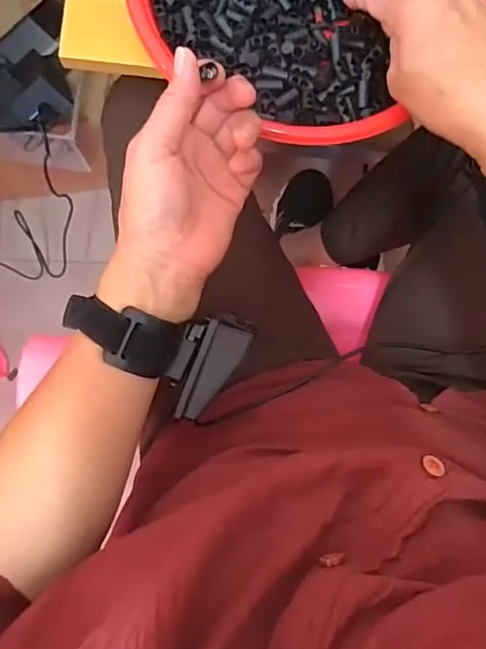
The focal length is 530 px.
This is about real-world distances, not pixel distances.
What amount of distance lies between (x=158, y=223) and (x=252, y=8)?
0.174 m

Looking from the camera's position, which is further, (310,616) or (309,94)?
(309,94)

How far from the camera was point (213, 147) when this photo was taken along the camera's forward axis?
328 mm

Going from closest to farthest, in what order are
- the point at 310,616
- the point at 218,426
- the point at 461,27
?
the point at 310,616 → the point at 461,27 → the point at 218,426

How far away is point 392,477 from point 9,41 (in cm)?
61.7

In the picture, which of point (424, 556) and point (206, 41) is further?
point (206, 41)

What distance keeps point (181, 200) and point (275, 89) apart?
0.117 metres

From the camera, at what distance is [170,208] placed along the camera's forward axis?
290 mm

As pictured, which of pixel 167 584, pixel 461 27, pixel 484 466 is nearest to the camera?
pixel 167 584

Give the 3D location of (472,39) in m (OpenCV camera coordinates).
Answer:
(0.121, -0.150, 0.269)

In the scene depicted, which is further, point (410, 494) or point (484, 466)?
point (484, 466)

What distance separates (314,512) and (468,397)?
7.69 inches

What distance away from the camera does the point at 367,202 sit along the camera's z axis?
617mm

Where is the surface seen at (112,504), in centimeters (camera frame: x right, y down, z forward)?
(-7.5, 10.3, 31.8)

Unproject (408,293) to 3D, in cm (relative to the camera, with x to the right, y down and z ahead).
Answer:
(15.6, -2.9, 49.5)

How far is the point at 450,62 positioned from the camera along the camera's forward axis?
26.9cm

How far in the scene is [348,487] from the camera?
0.281 metres

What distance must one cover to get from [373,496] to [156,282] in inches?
6.44

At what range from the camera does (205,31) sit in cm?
35.1

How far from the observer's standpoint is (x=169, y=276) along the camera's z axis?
0.984ft

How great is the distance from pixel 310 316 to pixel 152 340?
0.226m

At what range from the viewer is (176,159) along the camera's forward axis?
0.292m

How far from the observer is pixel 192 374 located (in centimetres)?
32.7
